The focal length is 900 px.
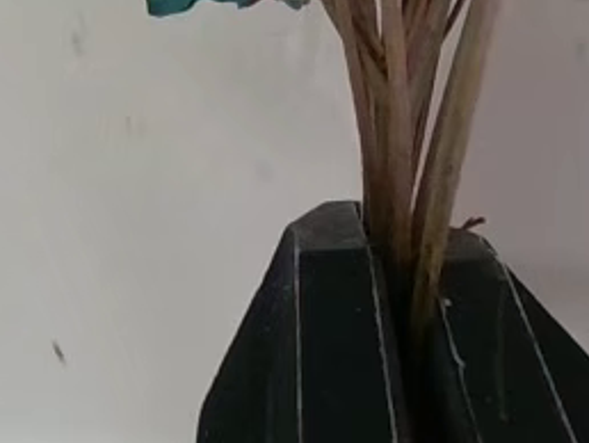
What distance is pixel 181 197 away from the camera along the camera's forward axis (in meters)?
0.137

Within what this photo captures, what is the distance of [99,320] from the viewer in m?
0.145

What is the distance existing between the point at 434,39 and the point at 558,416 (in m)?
0.036

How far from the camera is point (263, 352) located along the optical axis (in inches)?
2.89

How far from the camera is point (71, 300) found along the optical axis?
14.6 centimetres

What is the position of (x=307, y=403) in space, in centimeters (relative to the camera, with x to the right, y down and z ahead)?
(0.1, 1.3, 6.7)

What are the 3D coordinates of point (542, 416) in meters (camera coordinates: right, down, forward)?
(0.018, 0.014, 0.068)

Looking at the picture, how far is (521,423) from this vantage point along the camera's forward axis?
6.7 centimetres

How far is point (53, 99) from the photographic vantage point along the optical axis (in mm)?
143

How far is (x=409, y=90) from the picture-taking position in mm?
85

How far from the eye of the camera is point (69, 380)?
14.9 cm

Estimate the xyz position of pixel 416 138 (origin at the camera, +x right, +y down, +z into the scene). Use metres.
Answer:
(0.012, -0.008, 0.086)

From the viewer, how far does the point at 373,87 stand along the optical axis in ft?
0.282
